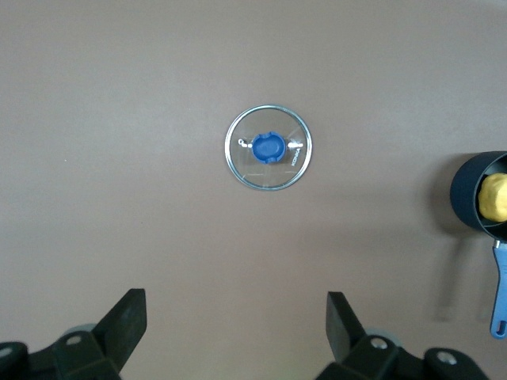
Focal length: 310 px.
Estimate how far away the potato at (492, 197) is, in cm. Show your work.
True size ~ 8.6 cm
Edge pixels: (492, 174), (492, 221)
Size in the image = 221 - 174 = 47 px
Depth = focal length * true size / size in the image = 310 * 8.6 / 47 = 56.7 cm
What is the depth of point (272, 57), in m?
0.596
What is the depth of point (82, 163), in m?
0.639
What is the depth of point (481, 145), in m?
0.597
